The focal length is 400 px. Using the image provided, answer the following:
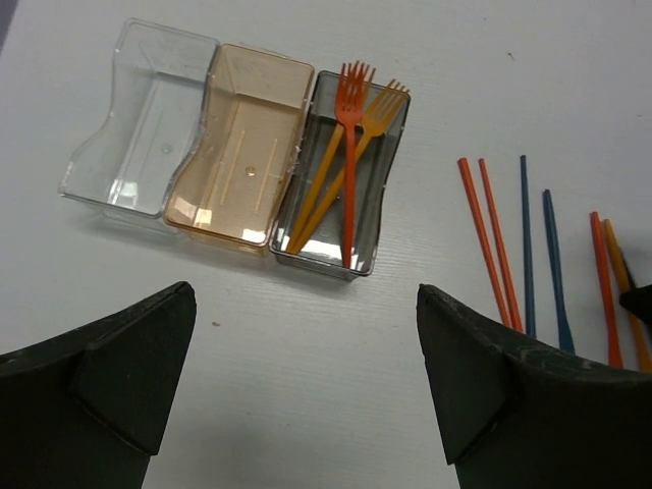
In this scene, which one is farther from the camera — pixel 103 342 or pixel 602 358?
pixel 602 358

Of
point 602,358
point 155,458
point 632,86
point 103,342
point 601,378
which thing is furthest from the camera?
point 632,86

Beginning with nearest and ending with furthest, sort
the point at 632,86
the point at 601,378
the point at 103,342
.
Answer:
the point at 601,378 → the point at 103,342 → the point at 632,86

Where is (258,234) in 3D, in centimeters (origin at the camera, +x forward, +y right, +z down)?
(36.5, -5.5, -1.2)

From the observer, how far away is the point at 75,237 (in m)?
0.353

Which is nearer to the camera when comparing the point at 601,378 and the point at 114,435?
the point at 601,378

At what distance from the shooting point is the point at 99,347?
0.087 m

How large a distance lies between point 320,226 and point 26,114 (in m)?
0.296

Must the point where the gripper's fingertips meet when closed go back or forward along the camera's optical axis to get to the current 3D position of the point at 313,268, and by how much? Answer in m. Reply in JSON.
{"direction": "forward", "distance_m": 0.202}

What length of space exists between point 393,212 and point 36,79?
0.365m

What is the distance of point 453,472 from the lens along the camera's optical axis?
0.108 m

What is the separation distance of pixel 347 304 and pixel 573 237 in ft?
0.763

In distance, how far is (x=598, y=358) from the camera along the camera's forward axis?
0.366m

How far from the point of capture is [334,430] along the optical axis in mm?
337

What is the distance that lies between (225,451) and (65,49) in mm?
406

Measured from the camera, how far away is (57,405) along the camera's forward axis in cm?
7.3

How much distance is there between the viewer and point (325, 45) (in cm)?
41.0

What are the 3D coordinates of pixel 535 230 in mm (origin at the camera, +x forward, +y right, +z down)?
(386, 211, -17)

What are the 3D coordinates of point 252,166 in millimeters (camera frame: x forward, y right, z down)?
(377, -62, -77)

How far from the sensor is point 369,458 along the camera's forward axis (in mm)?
334

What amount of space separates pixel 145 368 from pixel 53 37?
1.400ft

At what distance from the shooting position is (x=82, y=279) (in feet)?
1.135

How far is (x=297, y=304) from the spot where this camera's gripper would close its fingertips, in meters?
0.209

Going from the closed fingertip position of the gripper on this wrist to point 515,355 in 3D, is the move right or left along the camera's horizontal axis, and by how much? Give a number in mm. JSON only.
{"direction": "right", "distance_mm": 45}

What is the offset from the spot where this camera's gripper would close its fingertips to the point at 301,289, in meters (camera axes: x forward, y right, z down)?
(0.209, -0.010, 0.020)

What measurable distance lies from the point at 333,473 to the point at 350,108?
11.95 inches

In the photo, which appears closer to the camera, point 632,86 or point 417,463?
point 417,463
